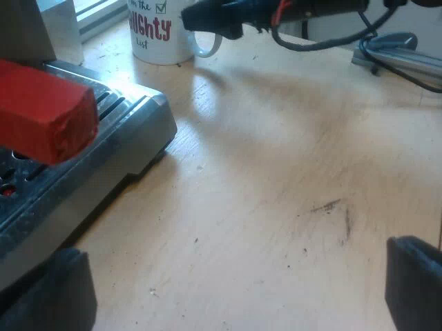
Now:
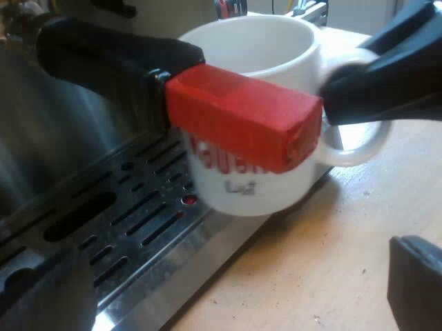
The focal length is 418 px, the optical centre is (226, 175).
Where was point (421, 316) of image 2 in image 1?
on the gripper
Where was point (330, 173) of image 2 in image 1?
[166, 150]
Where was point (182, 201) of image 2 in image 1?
[0, 193]
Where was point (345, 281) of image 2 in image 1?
[179, 252]
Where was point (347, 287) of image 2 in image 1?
[180, 258]
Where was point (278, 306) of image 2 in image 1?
[115, 286]
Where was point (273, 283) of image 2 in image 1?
[109, 264]
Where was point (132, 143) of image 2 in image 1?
out of view
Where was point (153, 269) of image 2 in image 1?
out of view
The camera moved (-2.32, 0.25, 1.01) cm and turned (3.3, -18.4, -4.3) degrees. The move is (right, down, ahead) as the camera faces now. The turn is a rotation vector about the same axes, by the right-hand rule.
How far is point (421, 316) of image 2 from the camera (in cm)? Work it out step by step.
Match in image 1: it moves with the camera, so can't triangulate
Depth ≈ 10.0 cm
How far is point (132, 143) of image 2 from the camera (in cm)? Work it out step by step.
Match in image 1: out of view, so can't triangulate
Depth ≈ 35.5 cm
